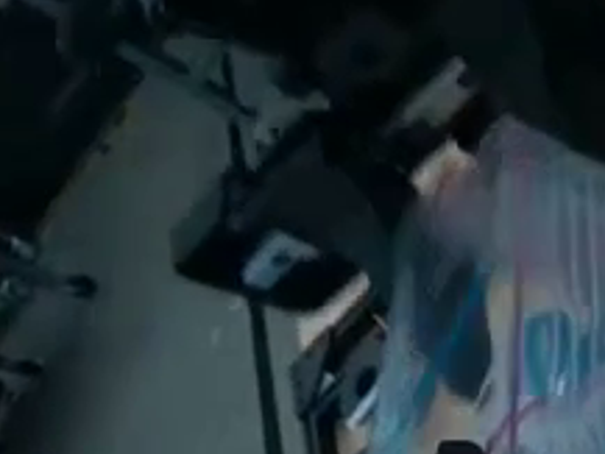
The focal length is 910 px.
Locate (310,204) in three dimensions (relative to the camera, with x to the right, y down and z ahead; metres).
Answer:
(0.003, -0.006, 0.248)

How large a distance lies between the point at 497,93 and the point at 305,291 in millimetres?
99

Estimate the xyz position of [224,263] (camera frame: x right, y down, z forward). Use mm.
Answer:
(-22, 11, 268)

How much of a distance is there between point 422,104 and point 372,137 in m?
0.02

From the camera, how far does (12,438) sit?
174.20 inches

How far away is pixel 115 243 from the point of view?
4.48 meters

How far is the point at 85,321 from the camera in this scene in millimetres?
4407

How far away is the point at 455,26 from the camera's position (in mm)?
221

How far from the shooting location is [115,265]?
432.8 centimetres

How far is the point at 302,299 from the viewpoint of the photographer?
288 mm

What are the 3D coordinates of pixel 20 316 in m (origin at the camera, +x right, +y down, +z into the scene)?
(-1.341, 0.444, 4.538)

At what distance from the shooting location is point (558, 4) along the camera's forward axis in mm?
214

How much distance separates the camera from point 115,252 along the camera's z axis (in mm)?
4415

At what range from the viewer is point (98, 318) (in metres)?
4.21
